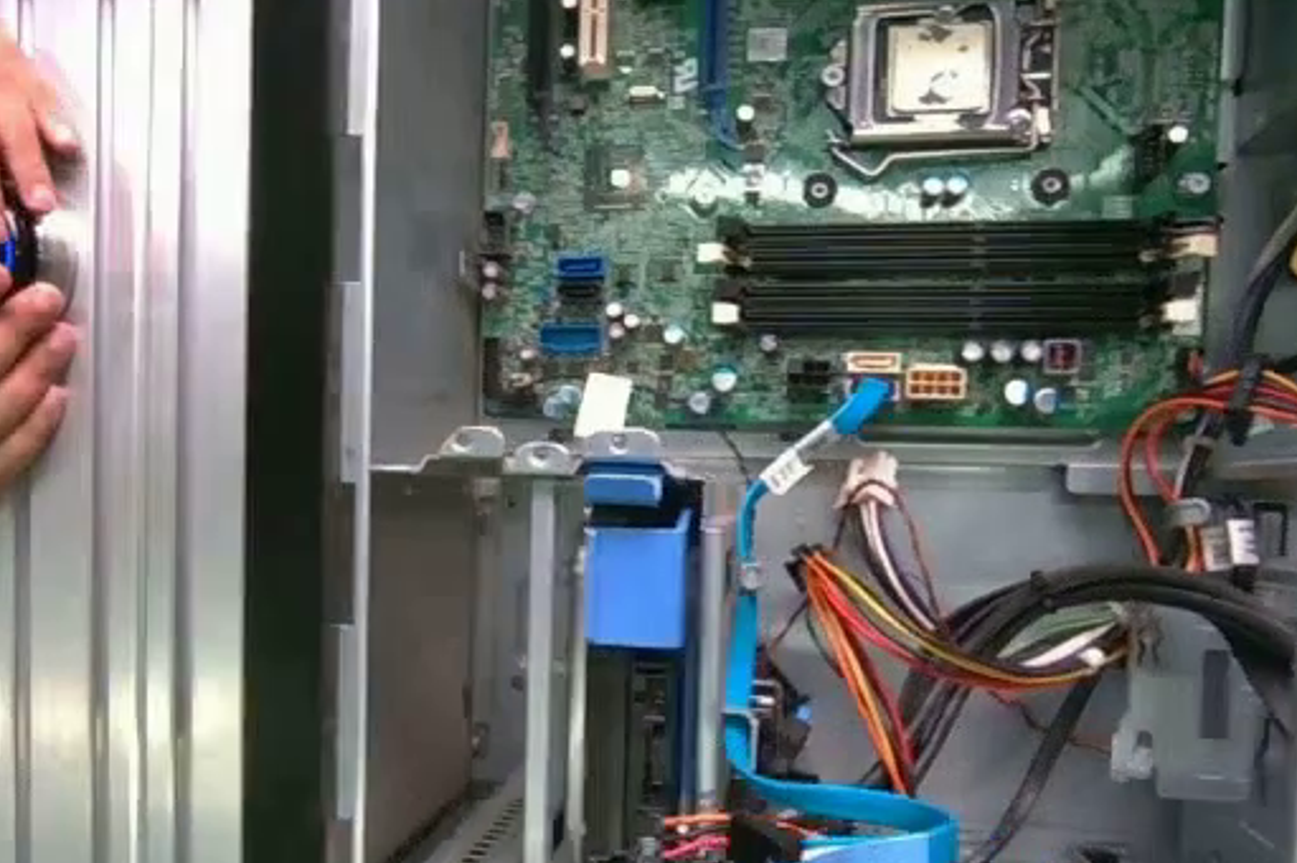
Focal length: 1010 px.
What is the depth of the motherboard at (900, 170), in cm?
34.2
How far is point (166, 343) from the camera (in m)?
0.41
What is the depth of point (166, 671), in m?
0.42
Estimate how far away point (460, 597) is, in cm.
37.6
